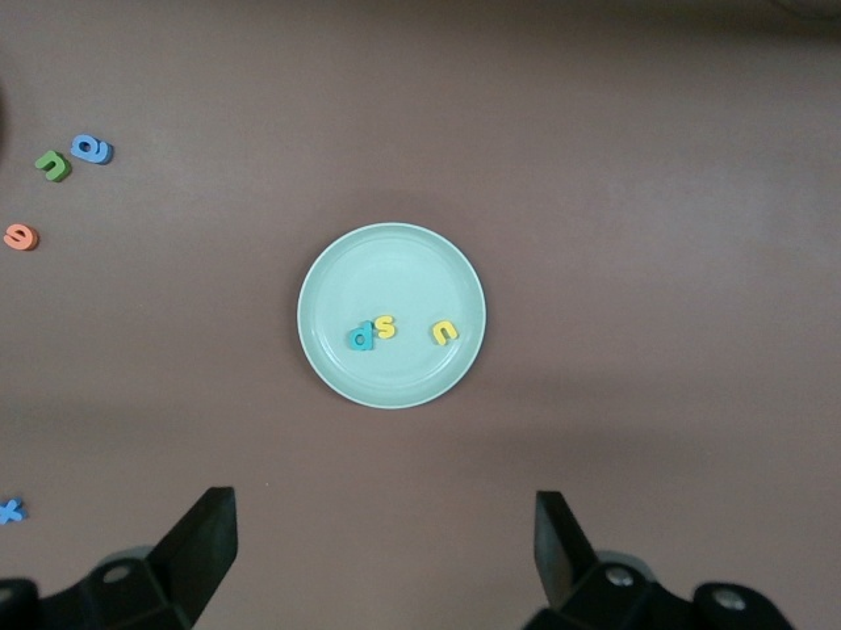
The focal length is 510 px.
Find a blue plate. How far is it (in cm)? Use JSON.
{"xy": [401, 272], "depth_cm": 55.3}
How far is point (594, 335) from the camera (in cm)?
58.2
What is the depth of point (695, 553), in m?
0.621
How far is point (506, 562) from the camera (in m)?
0.605
